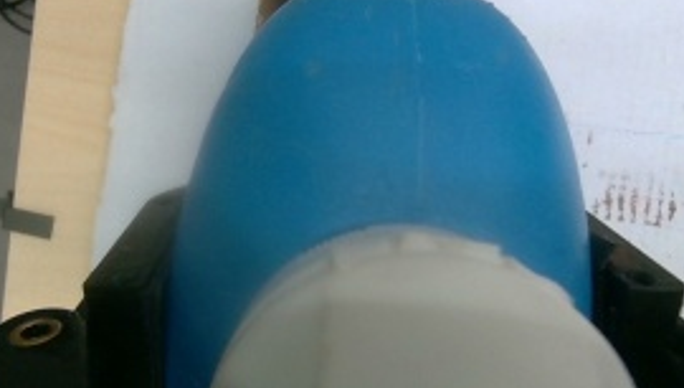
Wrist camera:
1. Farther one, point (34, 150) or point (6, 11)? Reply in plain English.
Point (6, 11) is the more distant one.
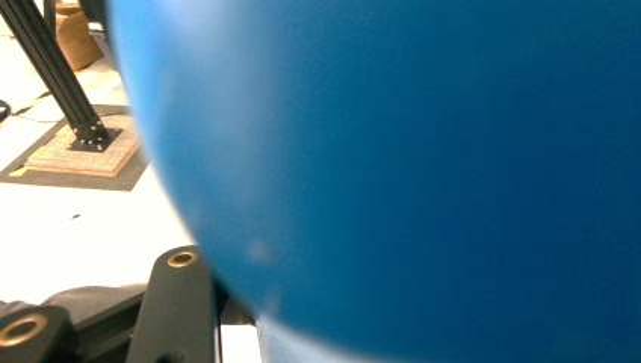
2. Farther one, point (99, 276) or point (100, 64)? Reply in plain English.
Point (100, 64) is the more distant one.
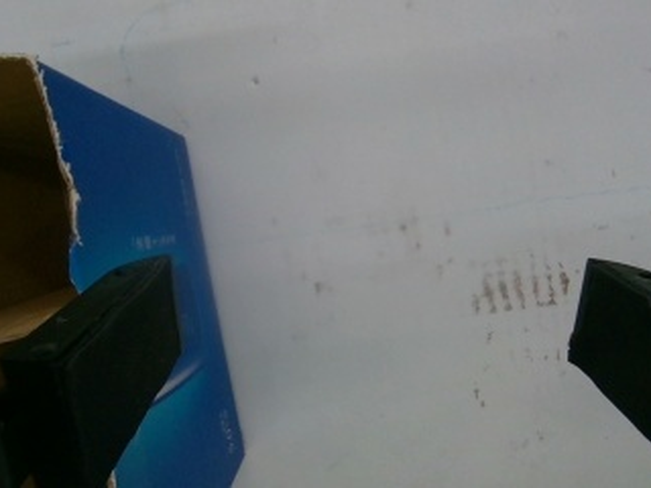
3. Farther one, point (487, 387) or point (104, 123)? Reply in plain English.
Point (487, 387) is the more distant one.
